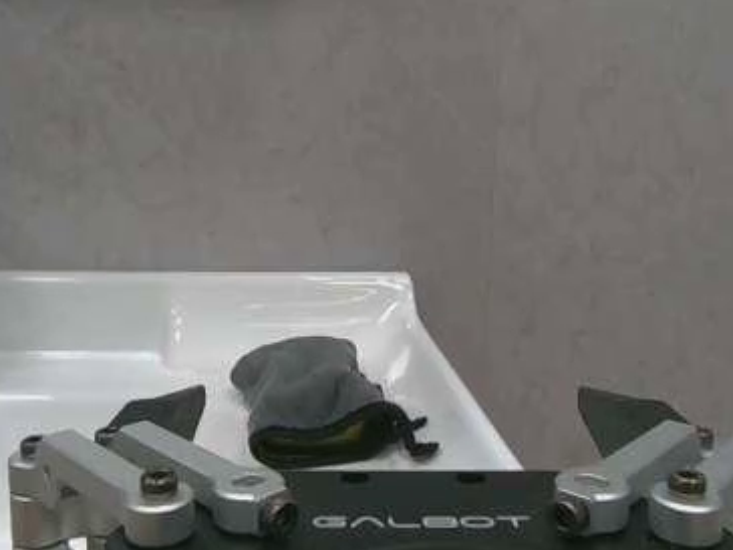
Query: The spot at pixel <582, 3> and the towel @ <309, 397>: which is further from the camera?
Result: It's the spot at pixel <582, 3>.
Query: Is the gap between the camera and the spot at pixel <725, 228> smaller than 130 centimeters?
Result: Yes.
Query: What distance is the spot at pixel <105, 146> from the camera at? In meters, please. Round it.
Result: That's 0.69 meters.
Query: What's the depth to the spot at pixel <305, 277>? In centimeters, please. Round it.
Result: The depth is 73 centimeters.
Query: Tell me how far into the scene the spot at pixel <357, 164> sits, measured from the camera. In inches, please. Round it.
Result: I'd estimate 29 inches.
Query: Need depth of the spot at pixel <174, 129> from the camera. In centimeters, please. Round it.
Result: 70 centimeters.
